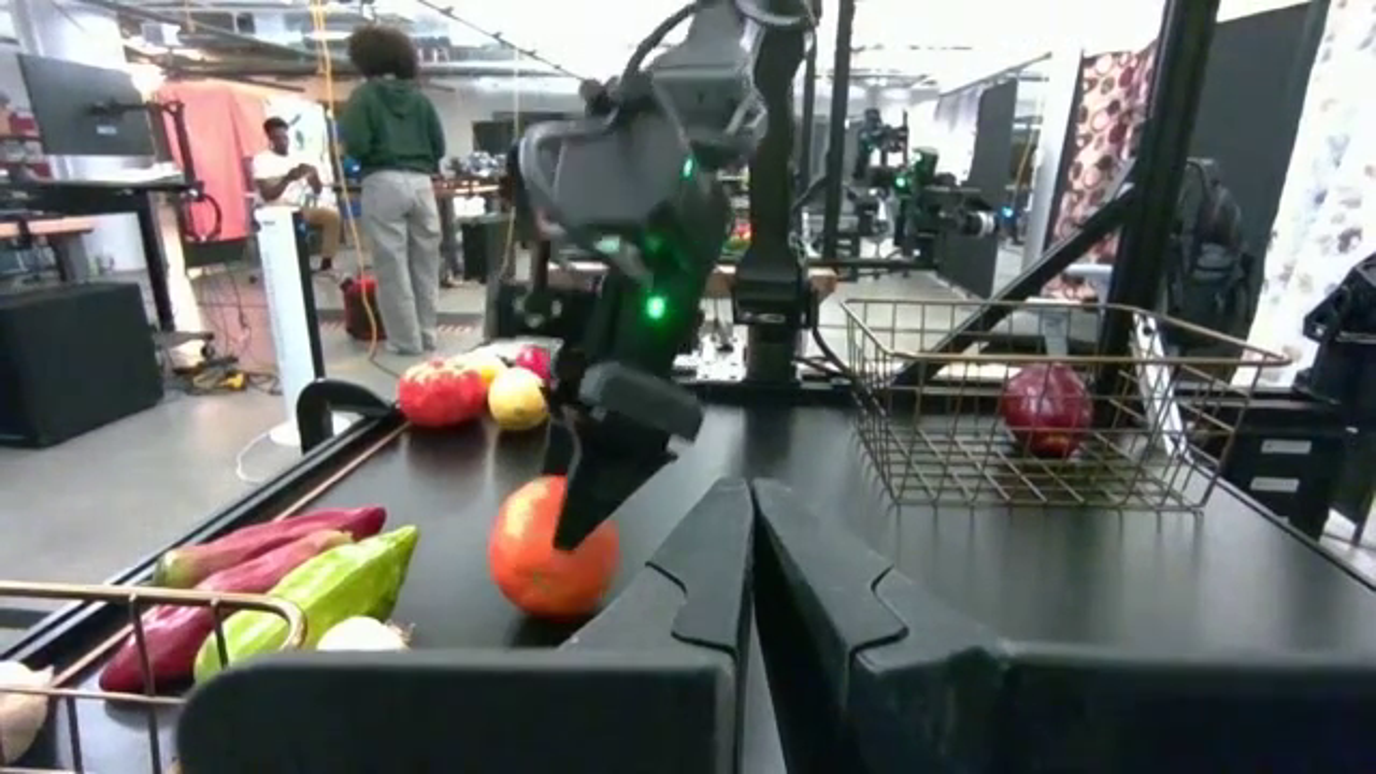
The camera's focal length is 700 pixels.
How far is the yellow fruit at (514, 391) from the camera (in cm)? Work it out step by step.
Actual size ≈ 6.2 cm
Edges: (509, 368), (523, 429)
Apparent size = sqrt((523 - 509)^2 + (429 - 368)^2) = 63 px
Depth = focal length * actual size / apparent size = 700 * 6.2 / 63 = 68.9 cm
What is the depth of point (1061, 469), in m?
0.599
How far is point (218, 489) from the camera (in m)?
2.505
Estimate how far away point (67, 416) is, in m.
2.879
